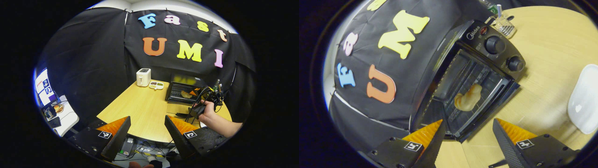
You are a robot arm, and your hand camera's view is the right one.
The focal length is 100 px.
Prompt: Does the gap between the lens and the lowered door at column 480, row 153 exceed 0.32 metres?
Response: No

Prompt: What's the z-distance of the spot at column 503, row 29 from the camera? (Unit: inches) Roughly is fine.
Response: 11 inches.

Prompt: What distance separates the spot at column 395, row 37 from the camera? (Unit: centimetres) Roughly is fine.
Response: About 54 centimetres.

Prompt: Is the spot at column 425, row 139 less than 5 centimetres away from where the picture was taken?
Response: No

